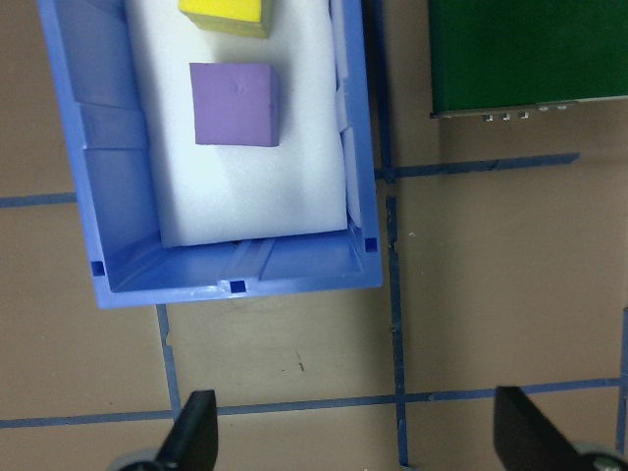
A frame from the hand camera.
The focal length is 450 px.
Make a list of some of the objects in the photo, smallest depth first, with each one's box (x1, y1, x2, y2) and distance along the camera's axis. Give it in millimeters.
- blue plastic bin: [38, 0, 382, 308]; 322 mm
- purple cube: [190, 63, 279, 147]; 340 mm
- white foam sheet: [126, 0, 346, 246]; 409 mm

